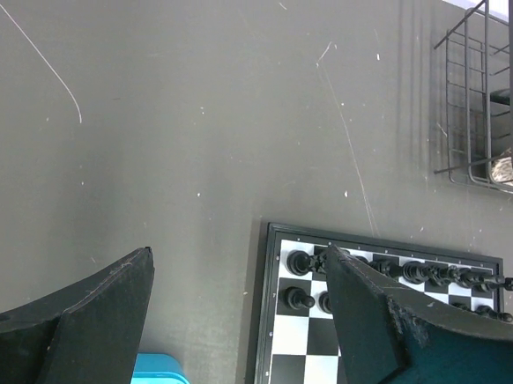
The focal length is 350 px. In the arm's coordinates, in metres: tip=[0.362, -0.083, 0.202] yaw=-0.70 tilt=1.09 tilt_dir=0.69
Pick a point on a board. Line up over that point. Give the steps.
Board: pixel (300, 379)
Going straight down, the gripper lands at: (175, 267)
Offset right in the picture ~ 0.117 m
Offset up in the picture ~ -0.104 m
Picture right, in the arm's axes = (cos(yaw), sin(yaw)) = (cos(-0.70), sin(-0.70)) = (0.765, -0.644)
Picture up, in the arm's axes = (-sin(yaw), cos(yaw)) = (0.644, 0.765)
Move = offset right * picture right + offset up * picture up = 0.117 * (0.765, -0.644) + (-0.104) * (0.644, 0.765) = (0.023, -0.155) m
New position = tip + move = (0.362, -0.083) + (0.023, -0.155) = (0.385, -0.238) m
Distance to move = sqrt(0.023**2 + (-0.155)**2) = 0.157 m
Already lined up (within 0.02 m)? 0.157 >= 0.02, so no
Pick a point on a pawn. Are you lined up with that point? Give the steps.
Pawn: pixel (296, 299)
Going straight down, the gripper lands at: (175, 267)
Offset right in the picture ~ 0.107 m
Offset up in the picture ~ -0.030 m
Picture right, in the arm's axes = (cos(yaw), sin(yaw)) = (cos(-0.70), sin(-0.70)) = (0.765, -0.644)
Picture up, in the arm's axes = (-sin(yaw), cos(yaw)) = (0.644, 0.765)
Move = offset right * picture right + offset up * picture up = 0.107 * (0.765, -0.644) + (-0.030) * (0.644, 0.765) = (0.063, -0.092) m
New position = tip + move = (0.362, -0.083) + (0.063, -0.092) = (0.425, -0.175) m
Distance to move = sqrt(0.063**2 + (-0.092)**2) = 0.112 m
Lined up (within 0.02 m)? 0.112 >= 0.02, so no
